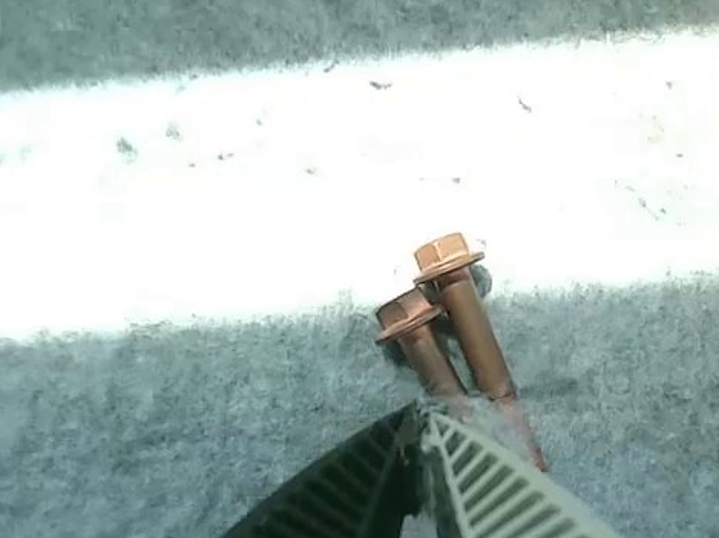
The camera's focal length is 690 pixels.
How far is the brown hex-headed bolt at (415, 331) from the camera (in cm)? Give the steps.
Actual size ≈ 2.6 cm
Opposite edges: (386, 301), (454, 370)
Size in pixels = √((454 - 386)² + (370 - 301)²) = 97 px
Distance from the camera = focal length × actual size / size in pixels = 690 × 2.6 / 97 = 18.5 cm
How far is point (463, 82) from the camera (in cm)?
20.6
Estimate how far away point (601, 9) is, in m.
0.216
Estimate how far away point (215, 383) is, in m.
0.183
